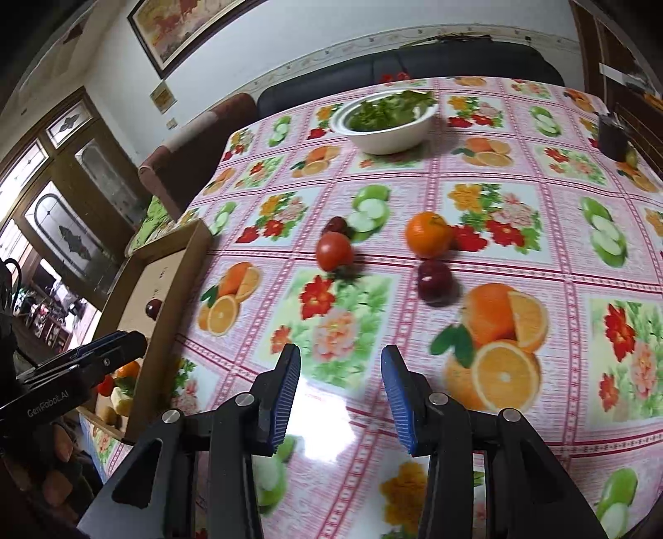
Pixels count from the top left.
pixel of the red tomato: column 333, row 251
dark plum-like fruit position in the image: column 434, row 280
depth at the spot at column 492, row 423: 0.064 meters
